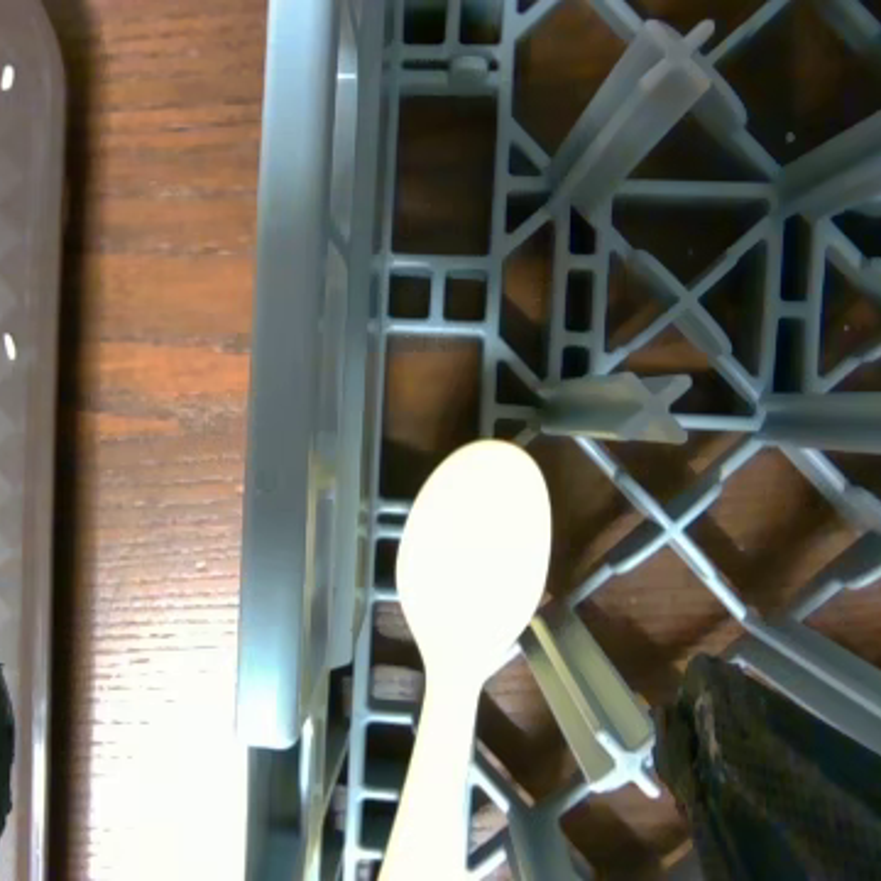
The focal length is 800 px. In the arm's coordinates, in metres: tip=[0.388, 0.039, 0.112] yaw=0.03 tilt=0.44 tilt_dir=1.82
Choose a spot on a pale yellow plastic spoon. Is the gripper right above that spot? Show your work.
Pale yellow plastic spoon: at (478, 524)
Spot straight below the gripper: (361, 609)
Error right in the image ≈ 0.024 m
Error up in the image ≈ 0.016 m
Image right, in the arm's axes = (cos(yaw), sin(yaw)) = (cos(0.03), sin(0.03)) = (1.000, 0.030)
Image up, in the arm's axes = (-sin(yaw), cos(yaw)) = (-0.030, 1.000)
Move = error right × image right + error up × image up = 0.024 × (1.000, 0.030) + 0.016 × (-0.030, 1.000) = (0.024, 0.017) m
New position = tip + move = (0.388, 0.039) + (0.024, 0.017) = (0.412, 0.056) m
Distance to move = √(0.024² + 0.017²) = 0.029 m
Lined up (within 0.02 m)? 0.029 ≥ 0.02, so no
